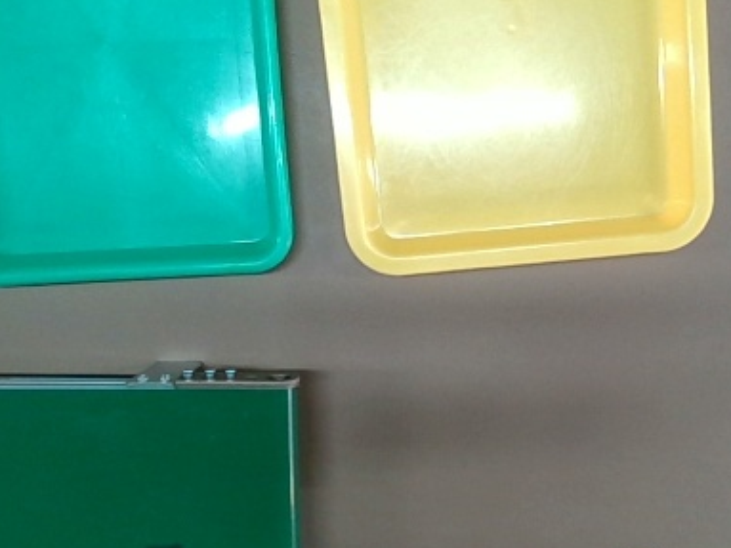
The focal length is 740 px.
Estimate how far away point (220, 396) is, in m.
0.50
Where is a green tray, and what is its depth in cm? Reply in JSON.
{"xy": [90, 52], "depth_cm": 52.9}
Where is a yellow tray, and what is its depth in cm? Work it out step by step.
Location: (512, 52)
Edge pixels: (325, 58), (707, 43)
Span in the image = √((707 - 325)² + (58 - 43)²) = 382 px
True span ≈ 26.6 cm
Distance from the camera = focal length × true span / span in the image = 740 × 26.6 / 382 = 51.5 cm
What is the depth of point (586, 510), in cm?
58.8
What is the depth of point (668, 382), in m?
0.57
